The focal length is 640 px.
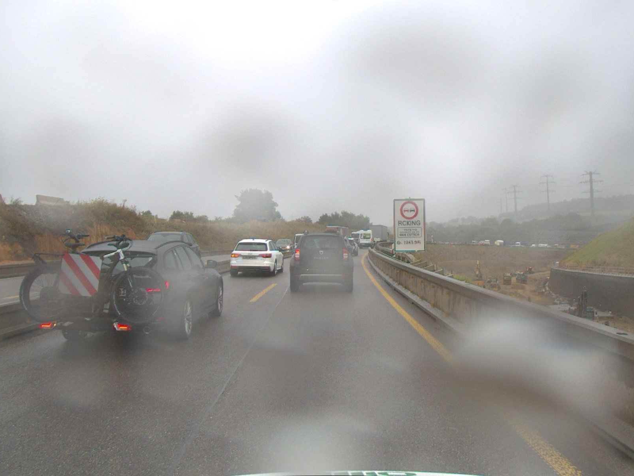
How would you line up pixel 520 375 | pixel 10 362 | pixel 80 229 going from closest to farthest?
pixel 520 375
pixel 10 362
pixel 80 229

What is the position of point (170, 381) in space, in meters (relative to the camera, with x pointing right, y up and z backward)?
(-1.76, -1.65, -7.78)

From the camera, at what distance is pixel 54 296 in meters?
7.73

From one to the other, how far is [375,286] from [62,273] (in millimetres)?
18331

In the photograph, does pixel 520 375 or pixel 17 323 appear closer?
pixel 520 375

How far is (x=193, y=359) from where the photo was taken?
8239 mm

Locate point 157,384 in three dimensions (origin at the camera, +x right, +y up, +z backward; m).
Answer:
(-1.96, -1.71, -7.91)

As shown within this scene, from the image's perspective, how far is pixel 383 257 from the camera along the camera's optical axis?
25328mm

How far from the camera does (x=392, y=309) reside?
25100mm

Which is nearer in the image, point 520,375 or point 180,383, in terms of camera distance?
point 520,375

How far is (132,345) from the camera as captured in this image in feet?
25.8

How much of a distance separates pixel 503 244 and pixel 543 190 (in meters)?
2.45

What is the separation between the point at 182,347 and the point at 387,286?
17.5 m

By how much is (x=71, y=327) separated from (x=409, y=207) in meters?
18.8

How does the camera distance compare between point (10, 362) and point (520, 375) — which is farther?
point (10, 362)

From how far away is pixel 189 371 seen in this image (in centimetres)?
778

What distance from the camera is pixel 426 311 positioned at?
24943 mm

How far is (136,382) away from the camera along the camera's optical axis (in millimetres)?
7874

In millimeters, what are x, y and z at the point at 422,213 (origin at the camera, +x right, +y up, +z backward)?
(4172, 912, -25194)

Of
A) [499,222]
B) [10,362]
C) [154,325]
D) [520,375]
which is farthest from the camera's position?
[499,222]

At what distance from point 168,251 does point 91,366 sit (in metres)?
1.60

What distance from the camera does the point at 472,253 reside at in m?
24.9

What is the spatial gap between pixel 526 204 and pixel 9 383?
20609 mm
